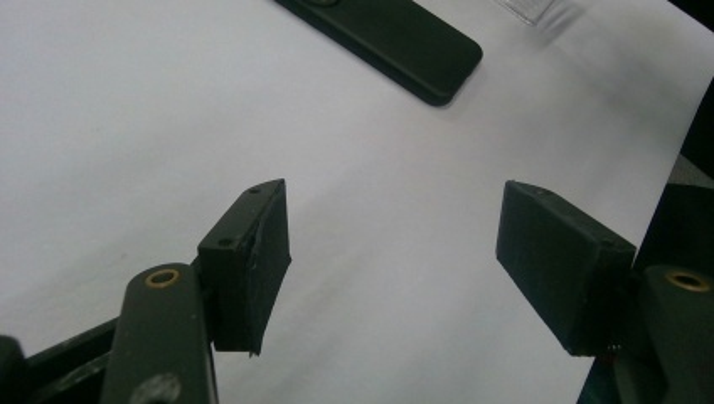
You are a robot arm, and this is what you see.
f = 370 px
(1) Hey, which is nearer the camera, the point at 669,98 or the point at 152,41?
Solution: the point at 152,41
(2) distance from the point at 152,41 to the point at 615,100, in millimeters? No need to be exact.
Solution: 341 millimetres
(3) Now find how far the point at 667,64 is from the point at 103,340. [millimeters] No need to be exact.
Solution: 475 millimetres
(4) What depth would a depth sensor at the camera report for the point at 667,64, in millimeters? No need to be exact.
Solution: 349 millimetres
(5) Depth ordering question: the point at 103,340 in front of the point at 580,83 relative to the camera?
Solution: yes
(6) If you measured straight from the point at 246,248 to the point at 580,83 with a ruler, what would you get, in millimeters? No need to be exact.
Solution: 320 millimetres
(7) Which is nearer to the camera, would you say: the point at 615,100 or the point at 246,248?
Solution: the point at 246,248
